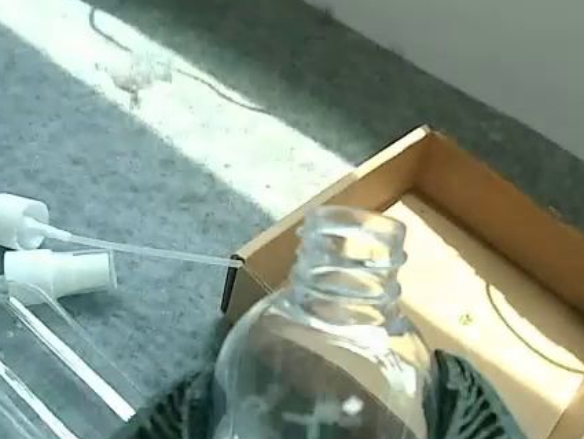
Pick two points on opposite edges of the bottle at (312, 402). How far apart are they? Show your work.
Actual size: about 4.1 cm
Endpoints: (214, 391), (431, 417)
Size in the image = sqrt((431 - 214)^2 + (417 - 391)^2) = 219 px
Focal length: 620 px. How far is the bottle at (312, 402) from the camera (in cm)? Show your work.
Distance = focal length * actual size / size in the image = 620 * 4.1 / 219 = 11.6 cm
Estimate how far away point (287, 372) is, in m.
0.109
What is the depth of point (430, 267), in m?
0.328
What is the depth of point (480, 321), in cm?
31.4
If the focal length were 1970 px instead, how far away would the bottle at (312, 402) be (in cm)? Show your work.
Distance = focal length * actual size / size in the image = 1970 * 4.1 / 219 = 36.9 cm
